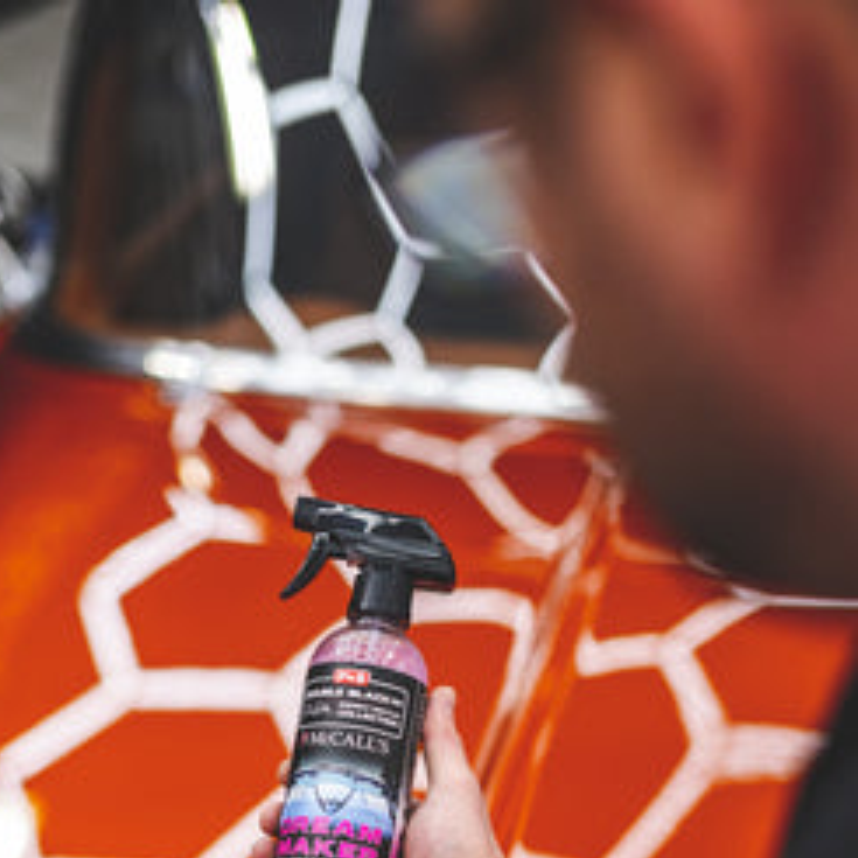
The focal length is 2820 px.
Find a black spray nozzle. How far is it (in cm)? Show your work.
Position in the image: (376, 555)
Edges: (295, 527), (453, 583)
Apparent span = √((453 - 295)² + (583 - 527)²) = 168 px
True span ≈ 8.8 cm
Distance = focal length · true span / apparent span = 2820 · 8.8 / 168 = 147.7 cm
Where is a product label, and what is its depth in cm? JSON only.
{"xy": [344, 810], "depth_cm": 140.2}
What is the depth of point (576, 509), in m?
1.85
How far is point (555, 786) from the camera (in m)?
1.59
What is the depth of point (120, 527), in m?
1.82
